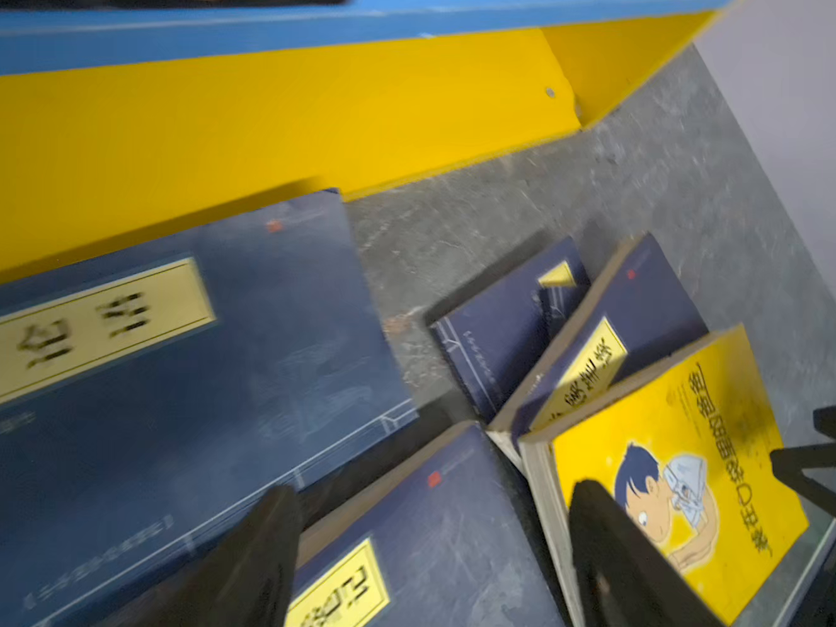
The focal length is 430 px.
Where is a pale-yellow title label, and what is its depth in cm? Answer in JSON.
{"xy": [31, 348], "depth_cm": 17.2}
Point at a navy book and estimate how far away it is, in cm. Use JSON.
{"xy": [102, 398], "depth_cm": 18.0}
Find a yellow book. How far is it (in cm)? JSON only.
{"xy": [678, 435], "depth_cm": 25.4}
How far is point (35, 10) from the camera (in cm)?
9.2
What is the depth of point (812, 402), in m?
0.408
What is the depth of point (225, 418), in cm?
19.8
